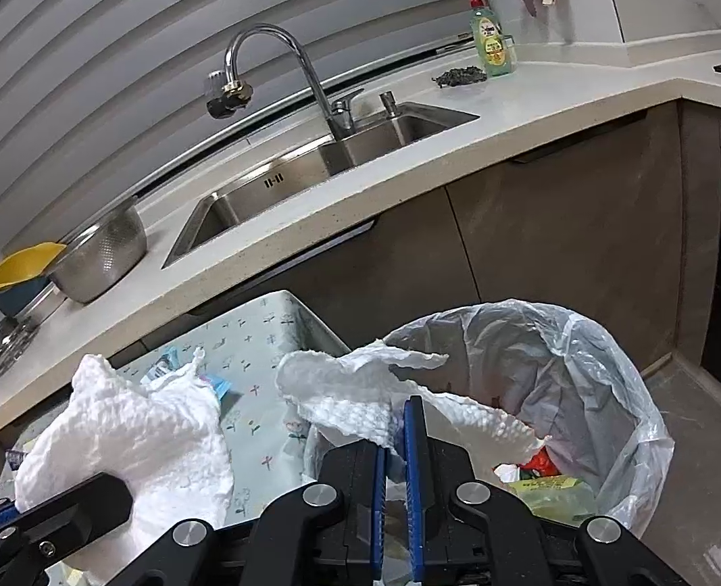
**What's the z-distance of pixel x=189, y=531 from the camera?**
2.6 in

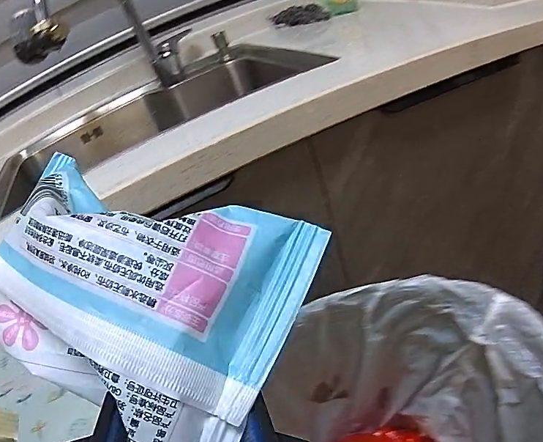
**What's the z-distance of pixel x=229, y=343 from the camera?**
4.0 in

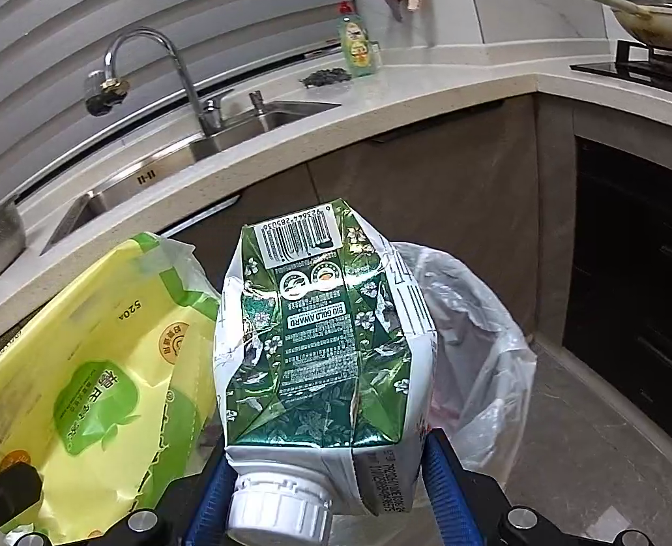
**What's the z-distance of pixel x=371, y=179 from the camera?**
25.2 in

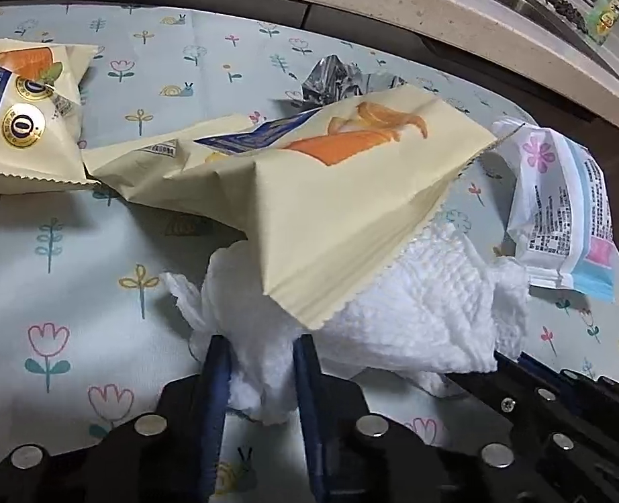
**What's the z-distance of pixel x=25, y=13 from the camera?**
8.6 in

